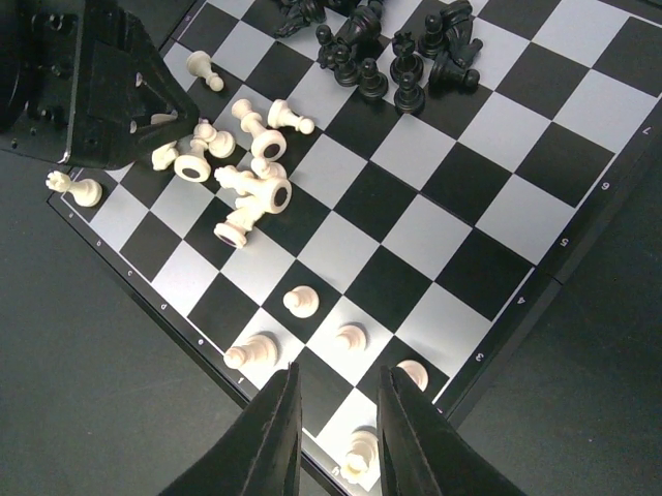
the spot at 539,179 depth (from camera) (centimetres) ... 18.9
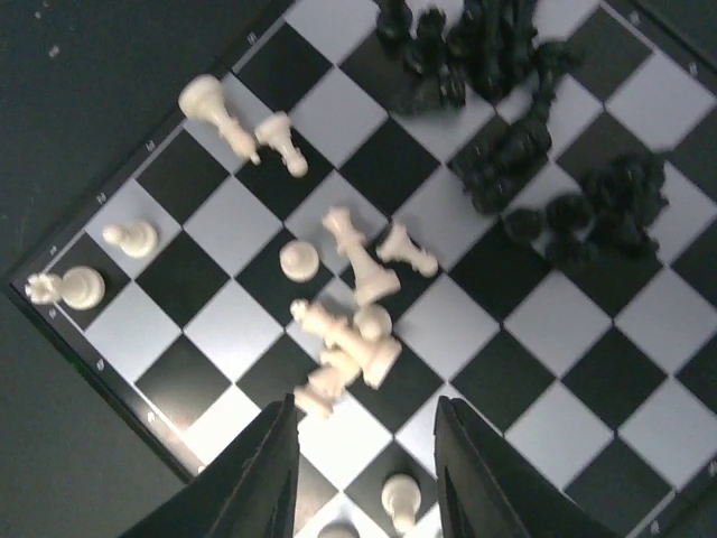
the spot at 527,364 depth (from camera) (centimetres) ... 17.8
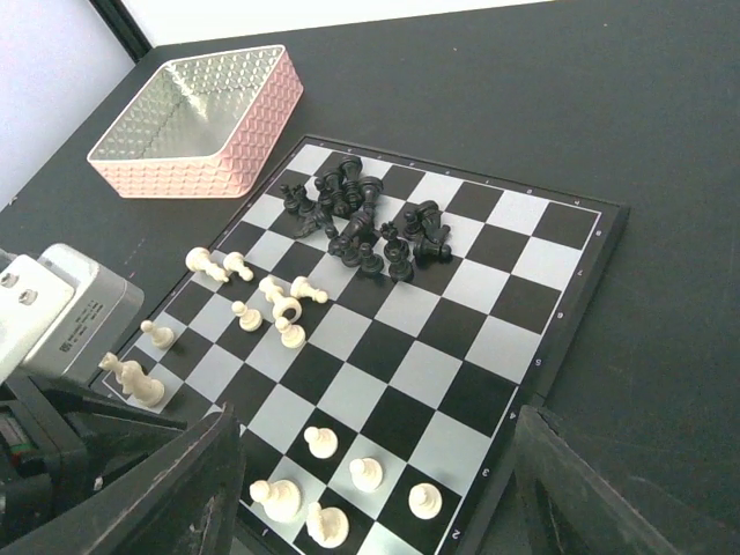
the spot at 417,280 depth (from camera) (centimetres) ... 29.4
